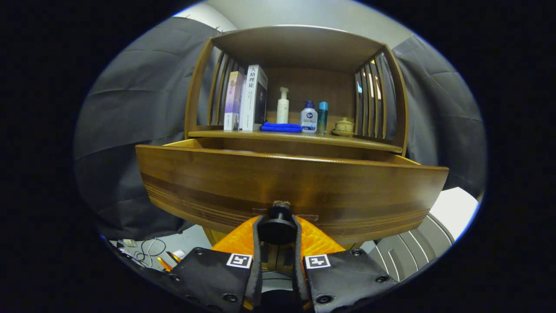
camera range to the white pump bottle located at 282,105: 0.489 meters.
camera depth of point 222,120: 0.463 meters.
the folded blue cloth located at 281,128 to the small lidded cup located at 344,126 straight line: 0.239 meters.
